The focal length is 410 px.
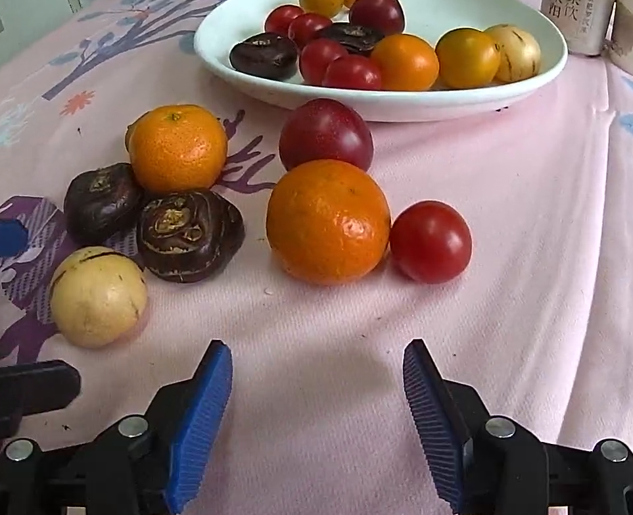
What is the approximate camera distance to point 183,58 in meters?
0.283

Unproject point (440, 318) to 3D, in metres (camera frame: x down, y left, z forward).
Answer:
(0.022, -0.045, 0.140)

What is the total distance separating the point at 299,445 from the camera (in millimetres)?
118

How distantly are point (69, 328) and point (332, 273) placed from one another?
0.324 feet

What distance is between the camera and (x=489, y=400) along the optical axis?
0.118 m

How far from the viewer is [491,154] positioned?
0.189m

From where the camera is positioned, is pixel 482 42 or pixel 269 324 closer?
pixel 269 324

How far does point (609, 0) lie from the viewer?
0.212 metres

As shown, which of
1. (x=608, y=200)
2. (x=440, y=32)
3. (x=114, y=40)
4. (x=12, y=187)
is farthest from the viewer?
(x=114, y=40)

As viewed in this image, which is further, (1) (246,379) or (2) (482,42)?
(2) (482,42)

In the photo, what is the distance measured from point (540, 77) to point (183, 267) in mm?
191

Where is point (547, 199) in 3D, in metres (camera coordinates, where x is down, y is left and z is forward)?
(-0.027, -0.109, 0.168)

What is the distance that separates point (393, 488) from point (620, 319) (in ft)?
0.355

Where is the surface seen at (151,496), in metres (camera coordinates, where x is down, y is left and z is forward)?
(0.045, 0.031, 0.062)

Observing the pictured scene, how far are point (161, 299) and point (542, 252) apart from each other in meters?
0.158

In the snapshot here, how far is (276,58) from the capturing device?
21.8 cm

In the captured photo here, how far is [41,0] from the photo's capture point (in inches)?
36.00

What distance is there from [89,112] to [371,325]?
0.255 metres

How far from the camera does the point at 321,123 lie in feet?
0.504

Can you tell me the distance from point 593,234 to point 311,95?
0.471 ft

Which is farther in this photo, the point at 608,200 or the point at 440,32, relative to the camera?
the point at 440,32

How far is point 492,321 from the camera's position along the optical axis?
0.136 metres

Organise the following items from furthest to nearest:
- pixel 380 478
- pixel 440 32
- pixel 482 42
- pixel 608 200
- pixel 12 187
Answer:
pixel 440 32
pixel 12 187
pixel 482 42
pixel 608 200
pixel 380 478
